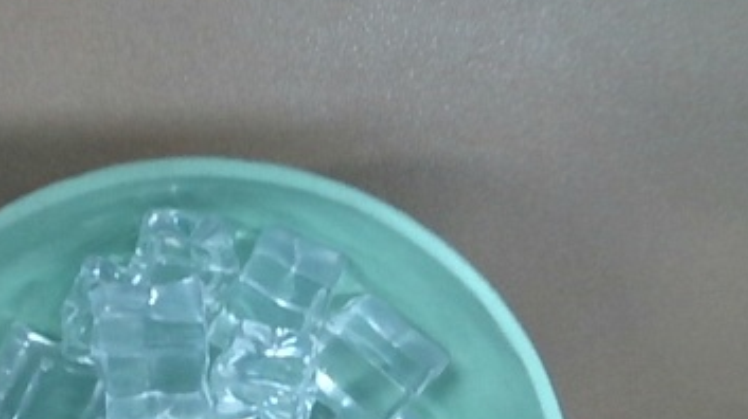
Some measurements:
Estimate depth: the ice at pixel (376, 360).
6.7 inches
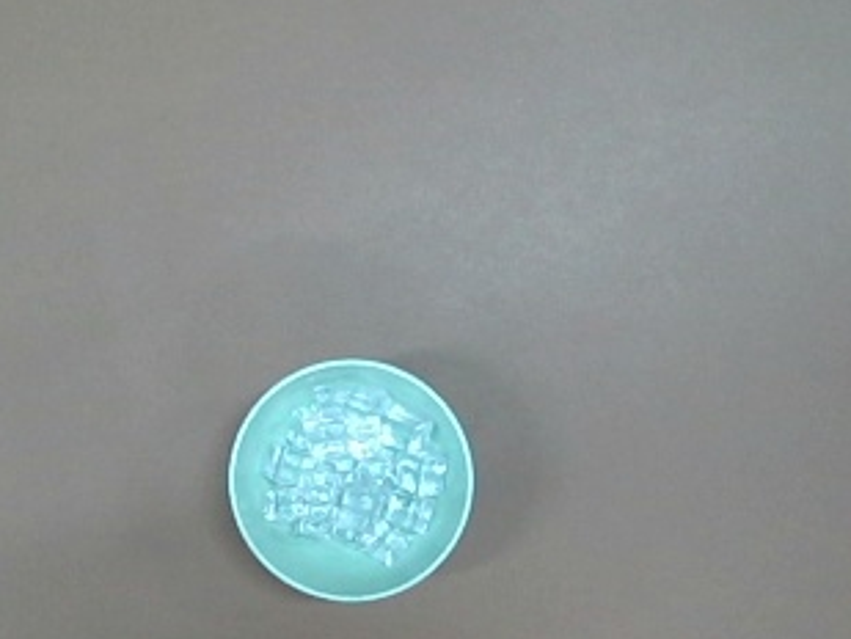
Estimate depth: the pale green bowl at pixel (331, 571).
24.1 inches
